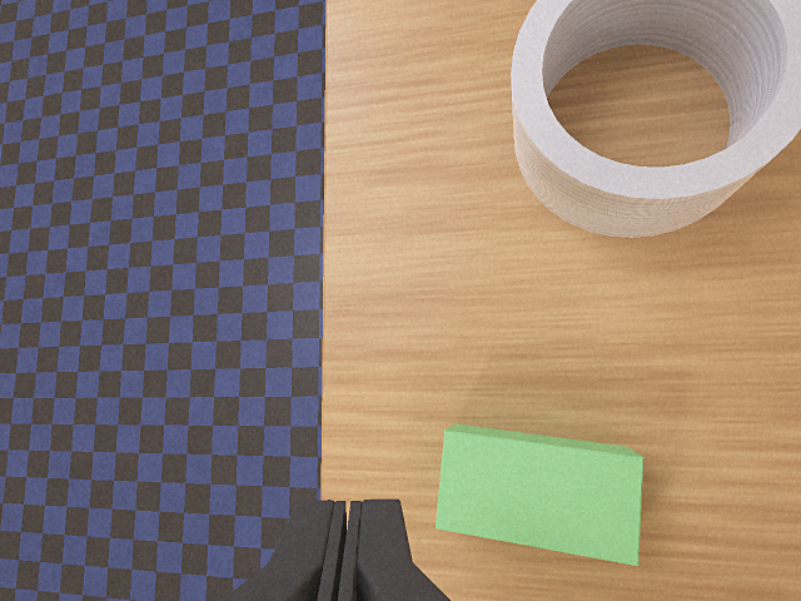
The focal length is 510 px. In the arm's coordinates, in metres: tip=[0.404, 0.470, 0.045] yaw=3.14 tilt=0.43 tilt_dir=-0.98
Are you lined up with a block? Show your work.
Block: at (542, 492)
Where the gripper would land: (429, 456)
Error right in the image ~ 0.045 m
Error up in the image ~ -0.007 m
Image right, in the arm's axes = (cos(yaw), sin(yaw)) = (cos(3.14), sin(3.14)) = (-1.000, 0.002)
Image up, in the arm's axes = (-sin(yaw), cos(yaw)) = (-0.002, -1.000)
Move = error right * image right + error up * image up = 0.045 * (-1.000, 0.002) + (-0.007) * (-0.002, -1.000) = (-0.045, 0.007) m
Target = tip + move = (0.404, 0.470) + (-0.045, 0.007) = (0.359, 0.477) m
Length of the move = sqrt((-0.045)**2 + 0.007**2) = 0.046 m
Lined up (within 0.02 m)? 0.046 >= 0.02, so no
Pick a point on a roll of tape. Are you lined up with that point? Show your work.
Roll of tape: at (695, 29)
Where the gripper would land: (429, 456)
Error right in the image ~ 0.114 m
Error up in the image ~ 0.168 m
Image right, in the arm's axes = (cos(yaw), sin(yaw)) = (cos(3.14), sin(3.14)) = (-1.000, 0.002)
Image up, in the arm's axes = (-sin(yaw), cos(yaw)) = (-0.002, -1.000)
Move = error right * image right + error up * image up = 0.114 * (-1.000, 0.002) + 0.168 * (-0.002, -1.000) = (-0.114, -0.168) m
Target = tip + move = (0.404, 0.470) + (-0.114, -0.168) = (0.290, 0.302) m
Length of the move = sqrt((-0.114)**2 + (-0.168)**2) = 0.203 m
Lined up (within 0.02 m)? 0.203 >= 0.02, so no
